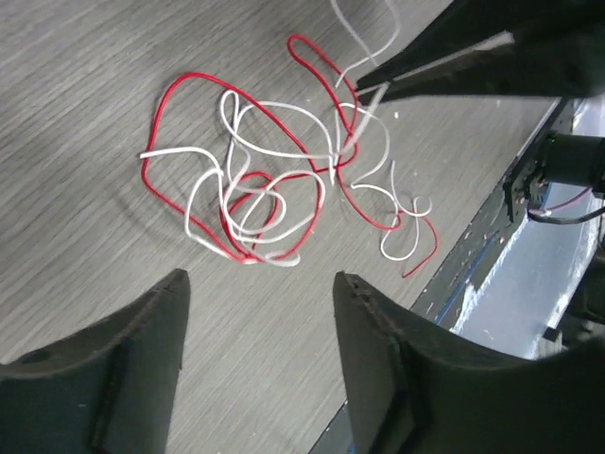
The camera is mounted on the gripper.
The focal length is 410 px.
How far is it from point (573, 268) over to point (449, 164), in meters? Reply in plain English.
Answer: The distance from point (573, 268) to point (449, 164) is 0.681 meters.
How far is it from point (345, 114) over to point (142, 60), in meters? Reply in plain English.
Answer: The distance from point (345, 114) to point (142, 60) is 0.140 meters.
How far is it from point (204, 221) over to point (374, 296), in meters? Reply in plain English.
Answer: The distance from point (204, 221) to point (374, 296) is 0.126 meters.
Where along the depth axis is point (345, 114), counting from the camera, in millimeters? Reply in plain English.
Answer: The z-distance from the camera to point (345, 114) is 272 millimeters.
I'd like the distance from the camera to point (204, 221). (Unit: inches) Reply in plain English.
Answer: From the lens, point (204, 221) is about 8.5 inches away.
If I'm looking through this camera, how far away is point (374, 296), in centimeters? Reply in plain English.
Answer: Seen from the camera, point (374, 296) lies at a depth of 11.4 centimeters.
